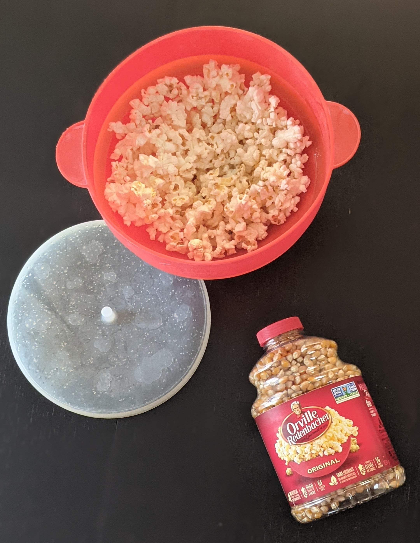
Based on the photo, the length of the red jar lid at (278, 329) is estimated at forty-five millimetres.
The span of the plastic jar of popcorn kernels along its longest direction is one hundred eighty-six millimetres.
Along the camera's viewing axis, the red jar lid at (278, 329) is six hundred fifty-nine millimetres out.
The breadth of the clear plastic lid at (105, 325) is about two hundred nine millimetres.
To grasp the plastic jar of popcorn kernels, the gripper must open about one hundred seven millimetres.
The red silicone popcorn maker at (180, 63) and the red jar lid at (278, 329) are two hundred ninety millimetres apart.
The real-world width of the red silicone popcorn maker is close to two hundred forty-seven millimetres.
Going straight from the plastic jar of popcorn kernels at (319, 424) to the clear plastic lid at (105, 325) covers two hundred forty-five millimetres.
